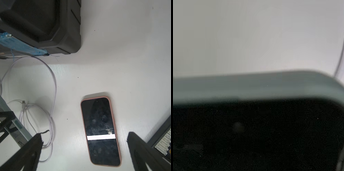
The depth at point x=194, y=11 is 11.9 cm.
The distance from the camera to point x=256, y=57 comes out to 14.4 cm.
The distance from the camera to point x=299, y=57 comes out to 15.9 cm.
From the lens, point x=313, y=54 is about 16.3 cm away.
When point x=204, y=66 and point x=294, y=46 are compared by camera distance, the farther is point x=294, y=46.
The camera sees point x=235, y=42 at a depth of 13.4 cm.
